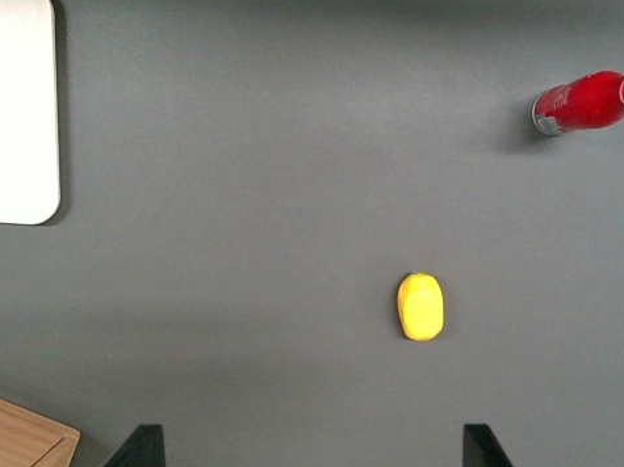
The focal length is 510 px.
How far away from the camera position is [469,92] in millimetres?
570

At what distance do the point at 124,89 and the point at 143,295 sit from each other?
0.778 ft

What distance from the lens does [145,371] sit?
2.049 ft

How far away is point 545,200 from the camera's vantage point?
58.1 centimetres

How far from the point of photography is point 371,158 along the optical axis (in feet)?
1.911

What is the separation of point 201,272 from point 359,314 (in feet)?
0.637

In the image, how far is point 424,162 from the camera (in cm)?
58.0

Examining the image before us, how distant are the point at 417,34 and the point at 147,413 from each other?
21.81 inches

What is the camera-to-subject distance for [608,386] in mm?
605

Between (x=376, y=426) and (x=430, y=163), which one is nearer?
(x=430, y=163)

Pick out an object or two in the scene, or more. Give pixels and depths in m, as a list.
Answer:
- coke bottle (589,100): 0.451 m

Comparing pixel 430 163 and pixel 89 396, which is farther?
pixel 89 396

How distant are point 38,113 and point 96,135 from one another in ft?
0.221

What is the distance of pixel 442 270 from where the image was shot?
0.595 meters

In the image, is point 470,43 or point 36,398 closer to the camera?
point 470,43

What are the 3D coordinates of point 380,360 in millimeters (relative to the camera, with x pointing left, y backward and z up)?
(-84, -612, -156)

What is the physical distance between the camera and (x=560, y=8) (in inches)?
21.85

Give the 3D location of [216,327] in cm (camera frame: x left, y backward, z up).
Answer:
(11.5, -61.4, -11.4)
